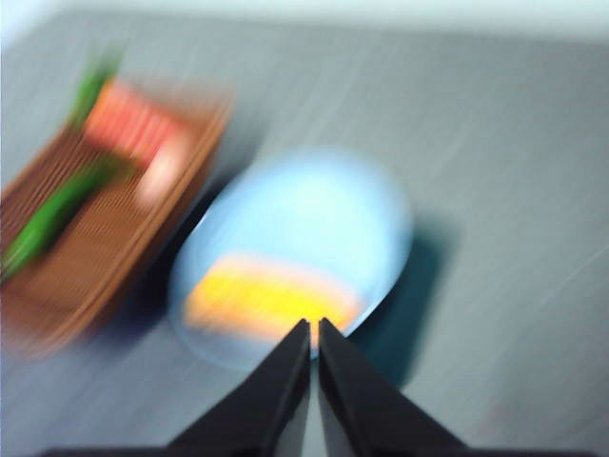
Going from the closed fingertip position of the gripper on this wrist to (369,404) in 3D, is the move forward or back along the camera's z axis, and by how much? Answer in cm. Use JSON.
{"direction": "back", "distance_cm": 4.7}

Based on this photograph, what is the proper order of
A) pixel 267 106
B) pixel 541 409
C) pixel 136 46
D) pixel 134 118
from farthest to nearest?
pixel 136 46, pixel 267 106, pixel 134 118, pixel 541 409

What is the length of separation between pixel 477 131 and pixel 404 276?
0.204m

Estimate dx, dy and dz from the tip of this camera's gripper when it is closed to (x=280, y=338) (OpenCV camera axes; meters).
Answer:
(-0.026, 0.057, 0.211)

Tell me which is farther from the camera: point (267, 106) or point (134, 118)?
point (267, 106)

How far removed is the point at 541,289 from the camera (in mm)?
354

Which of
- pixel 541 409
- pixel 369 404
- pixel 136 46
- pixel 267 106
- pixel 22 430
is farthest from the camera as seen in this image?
pixel 136 46

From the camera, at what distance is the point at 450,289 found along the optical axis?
367 millimetres

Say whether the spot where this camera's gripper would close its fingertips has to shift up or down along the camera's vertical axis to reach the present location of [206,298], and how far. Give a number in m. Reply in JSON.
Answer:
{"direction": "down", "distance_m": 0.028}

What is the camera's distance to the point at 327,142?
0.507 m

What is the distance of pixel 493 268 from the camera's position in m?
0.373

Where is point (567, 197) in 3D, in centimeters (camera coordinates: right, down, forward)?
(24.0, -2.8, 40.5)

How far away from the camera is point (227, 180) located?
491mm

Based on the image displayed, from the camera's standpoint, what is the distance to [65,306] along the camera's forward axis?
40.4cm

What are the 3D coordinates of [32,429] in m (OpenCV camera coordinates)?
(-0.226, 0.164, 0.347)

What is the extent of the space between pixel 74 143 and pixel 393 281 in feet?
1.255

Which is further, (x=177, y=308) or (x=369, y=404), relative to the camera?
(x=177, y=308)

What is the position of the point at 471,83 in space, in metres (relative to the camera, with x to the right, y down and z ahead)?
(0.194, -0.175, 0.525)

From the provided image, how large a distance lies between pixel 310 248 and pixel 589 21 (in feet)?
1.569

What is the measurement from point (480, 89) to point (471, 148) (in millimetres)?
100

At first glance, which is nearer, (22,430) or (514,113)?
(22,430)

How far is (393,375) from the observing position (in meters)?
0.327

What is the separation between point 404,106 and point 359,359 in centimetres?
47.3

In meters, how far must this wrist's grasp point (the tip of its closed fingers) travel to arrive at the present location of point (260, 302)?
0.220

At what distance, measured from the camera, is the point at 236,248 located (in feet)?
1.382

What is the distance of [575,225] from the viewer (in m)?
0.386
